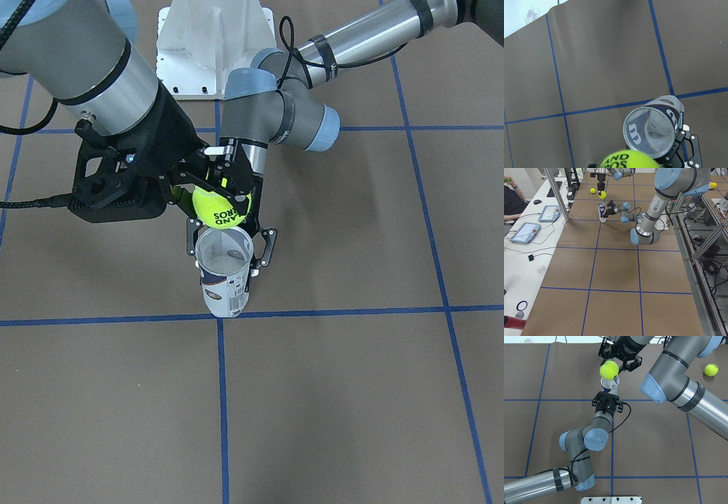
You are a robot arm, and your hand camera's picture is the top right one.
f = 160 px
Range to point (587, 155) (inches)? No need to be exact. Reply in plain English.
The range from the camera to point (587, 155) is 22in.
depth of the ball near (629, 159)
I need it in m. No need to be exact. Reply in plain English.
The ball near (629, 159) lies at roughly 0.12m from the camera.
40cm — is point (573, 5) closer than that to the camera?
No.
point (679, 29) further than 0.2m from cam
Yes.
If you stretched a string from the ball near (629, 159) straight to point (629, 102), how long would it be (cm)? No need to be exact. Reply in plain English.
The distance from the ball near (629, 159) to point (629, 102) is 37cm.
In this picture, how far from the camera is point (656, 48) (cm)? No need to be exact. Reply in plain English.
The camera is separated from point (656, 48) by 44cm.
